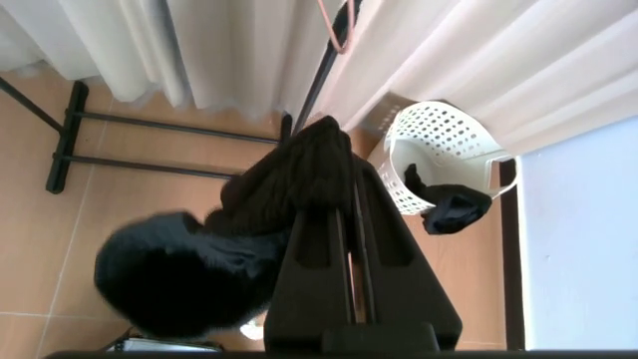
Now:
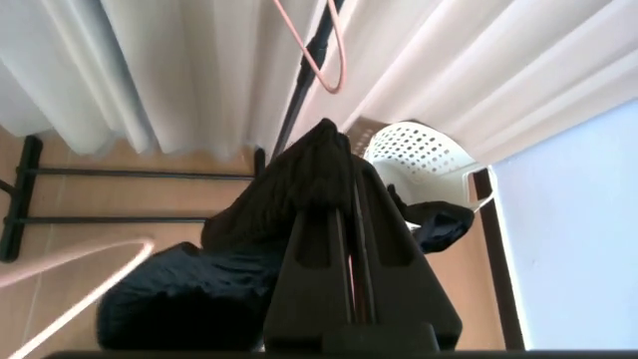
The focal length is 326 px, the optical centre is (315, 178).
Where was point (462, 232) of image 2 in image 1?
[476, 217]
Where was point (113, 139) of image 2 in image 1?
[151, 90]
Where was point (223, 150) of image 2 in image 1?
[253, 111]
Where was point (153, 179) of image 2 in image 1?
[185, 133]
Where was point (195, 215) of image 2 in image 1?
[222, 172]
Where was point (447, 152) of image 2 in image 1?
[473, 136]
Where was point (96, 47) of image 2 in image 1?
out of view
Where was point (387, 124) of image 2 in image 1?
[415, 101]
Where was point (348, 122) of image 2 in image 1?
[377, 96]
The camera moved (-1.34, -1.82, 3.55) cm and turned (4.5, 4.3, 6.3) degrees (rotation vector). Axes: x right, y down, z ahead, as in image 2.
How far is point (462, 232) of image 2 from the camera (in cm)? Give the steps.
In image 1: (476, 217)
Lens distortion: small
Corrected for the turn = (476, 217) rotated by (-4.5, -4.3, -6.3) degrees = (453, 225)
Disparity in x = 453 - 462 = -9 px, too small to triangulate
Estimated depth ≈ 105.9 cm
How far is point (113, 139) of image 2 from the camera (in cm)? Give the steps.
In image 1: (151, 90)
Lens distortion: small
Corrected for the turn = (151, 90) rotated by (-4.5, -4.3, -6.3) degrees = (114, 134)
Disparity in y = 134 - 139 = -5 px, too small to triangulate
Estimated depth ≈ 115.6 cm
